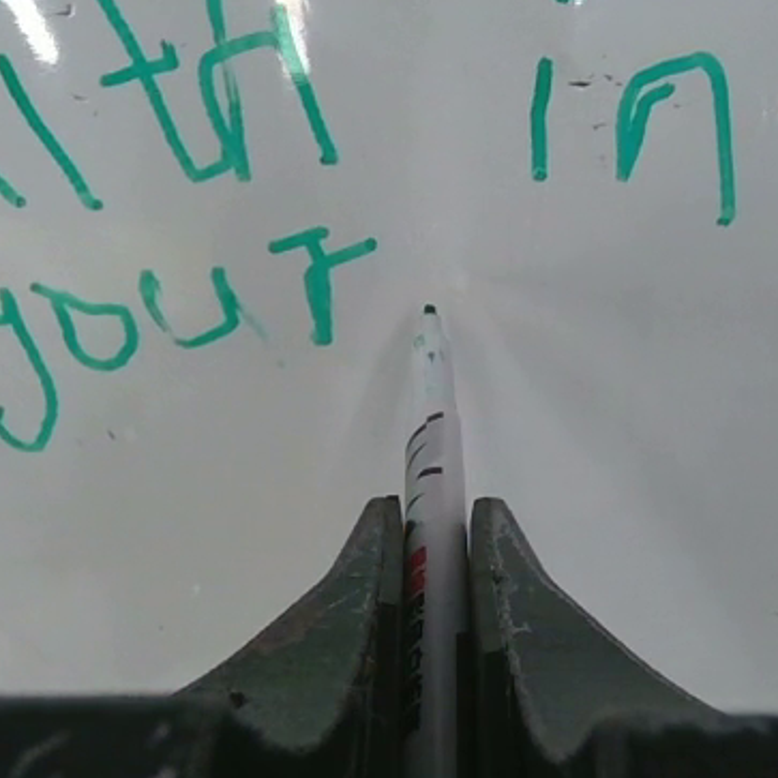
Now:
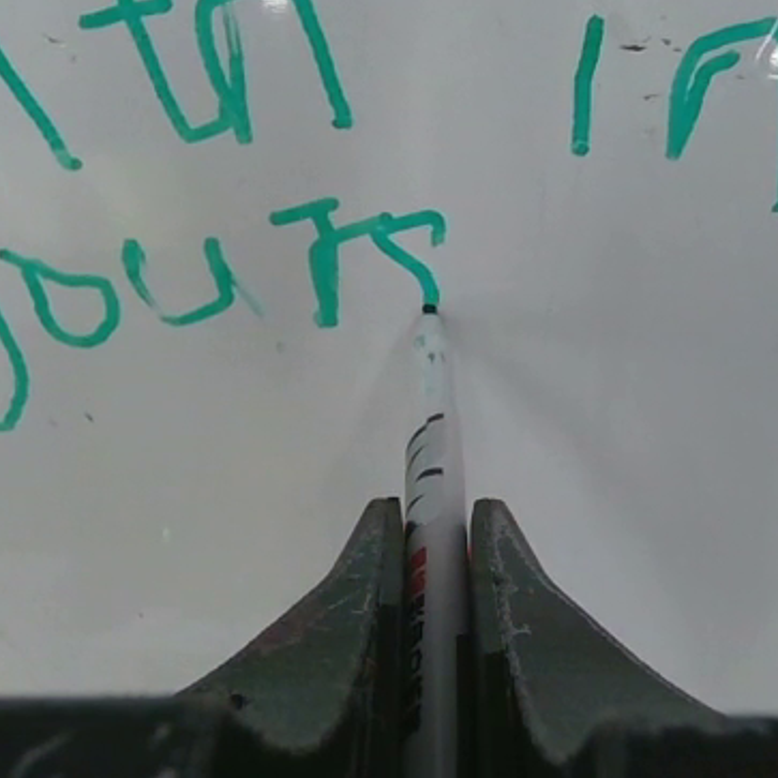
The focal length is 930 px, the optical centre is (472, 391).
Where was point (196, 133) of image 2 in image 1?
[201, 174]
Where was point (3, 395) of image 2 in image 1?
[35, 417]
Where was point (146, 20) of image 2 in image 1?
[157, 77]
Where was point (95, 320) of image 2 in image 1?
[116, 345]
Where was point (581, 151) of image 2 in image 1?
[541, 176]
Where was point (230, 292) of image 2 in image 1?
[235, 315]
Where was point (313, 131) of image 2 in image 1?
[304, 168]
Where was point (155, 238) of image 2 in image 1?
[168, 269]
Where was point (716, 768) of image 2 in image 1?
on the gripper
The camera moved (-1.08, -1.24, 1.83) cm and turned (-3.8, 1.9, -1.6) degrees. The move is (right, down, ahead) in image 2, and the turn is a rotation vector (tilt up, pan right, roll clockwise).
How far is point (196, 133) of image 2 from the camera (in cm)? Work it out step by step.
Match in image 1: (201, 174)
Lens distortion: small
Without the rotation = (201, 174) rotated by (3.8, -1.9, 1.6) degrees = (169, 97)
Parallax in y = 97 - 133 = -36 px
Pixels from centre = 97 - 391 = -294 px
Depth = (focal length * move down - pixels from centre * move ahead) / parallax = (930 * (-1.24) - (-294) * 1.83) / (-36) = (-1153.2 - (-538.02)) / (-36) = -615.18 / (-36) = 17.1 cm
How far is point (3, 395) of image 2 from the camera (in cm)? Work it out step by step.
Match in image 1: (35, 417)
Lens distortion: small
Without the rotation = (35, 417) rotated by (3.8, -1.9, 1.6) degrees = (-3, 342)
Parallax in y = 342 - 395 = -53 px
Pixels from centre = 342 - 391 = -49 px
Depth = (focal length * move down - pixels from centre * move ahead) / parallax = (930 * (-1.24) - (-49) * 1.83) / (-53) = (-1153.2 - (-89.67)) / (-53) = -1063.53 / (-53) = 20.1 cm
